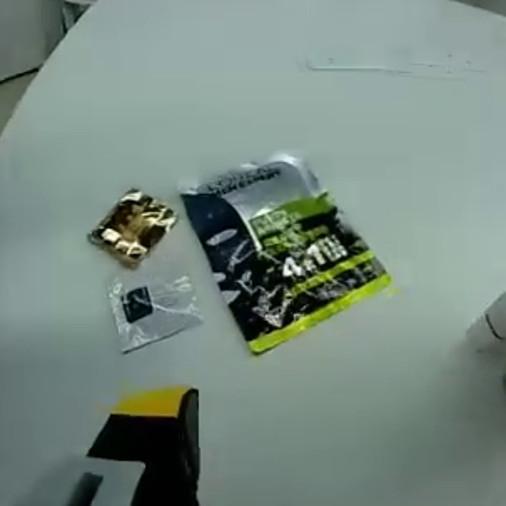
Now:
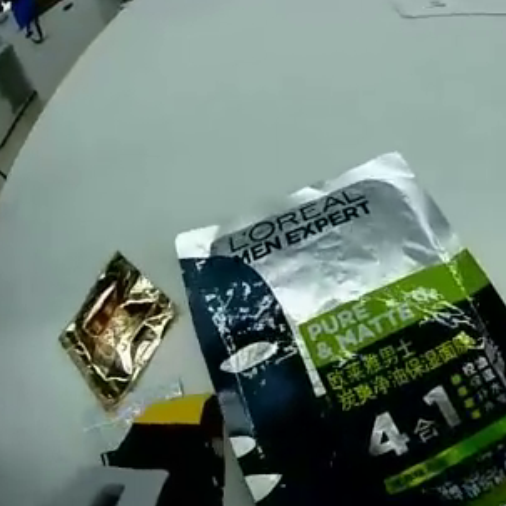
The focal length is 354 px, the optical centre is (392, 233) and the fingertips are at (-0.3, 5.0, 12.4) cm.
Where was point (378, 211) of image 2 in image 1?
[284, 175]
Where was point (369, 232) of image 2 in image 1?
[281, 185]
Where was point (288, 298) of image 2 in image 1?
[242, 211]
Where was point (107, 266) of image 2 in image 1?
[125, 195]
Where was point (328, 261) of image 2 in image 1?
[261, 196]
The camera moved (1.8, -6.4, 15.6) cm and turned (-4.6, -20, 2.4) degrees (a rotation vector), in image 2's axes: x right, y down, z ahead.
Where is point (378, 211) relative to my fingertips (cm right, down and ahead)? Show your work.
Match in image 1: (284, 175)
Lens distortion: small
Without the rotation = (284, 175) rotated by (4.6, 20, -2.4) degrees = (407, 150)
Shift in y = 150 − 211 = -61 px
Pixels from centre = 150 − 233 = -83 px
Depth = (focal length × move down − pixels from centre × move ahead) / shift = (354 × (-6.4) − (-83) × 15.6) / (-61) = (-2265.6 − (-1294.8)) / (-61) = -970.8 / (-61) = 15.9 cm
Right of the camera = (x − centre x) × depth / focal length = (378 − 392) × 15.9 / 354 = -0.6 cm
Down from the camera = (y − centre y) × depth / focal length = (211 − 233) × 15.9 / 354 = -1.0 cm
From the fingertips = (right, down, depth) − fingertips = (-0.6, -1.0, 15.9) − (-0.3, 5.0, 12.4) = (-0.3, -6.0, 3.5) cm
Is that point where the fingertips would close? no
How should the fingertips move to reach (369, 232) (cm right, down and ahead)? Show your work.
Match in image 1: (281, 185)
Lens distortion: small
Without the rotation = (281, 185) rotated by (4.6, 20, -2.4) degrees = (405, 160)
Shift in y = 160 − 232 = -72 px
Pixels from centre = 160 − 233 = -73 px
Depth = (focal length × move down − pixels from centre × move ahead) / shift = (354 × (-6.4) − (-73) × 15.6) / (-72) = (-2265.6 − (-1138.8)) / (-72) = -1126.8 / (-72) = 15.6 cm
Right of the camera = (x − centre x) × depth / focal length = (369 − 392) × 15.6 / 354 = -1.0 cm
Down from the camera = (y − centre y) × depth / focal length = (232 − 233) × 15.6 / 354 = 0.0 cm
From the fingertips = (right, down, depth) − fingertips = (-1.0, 0.0, 15.6) − (-0.3, 5.0, 12.4) = (-0.7, -5.0, 3.2) cm
Is that point where the fingertips would close? no
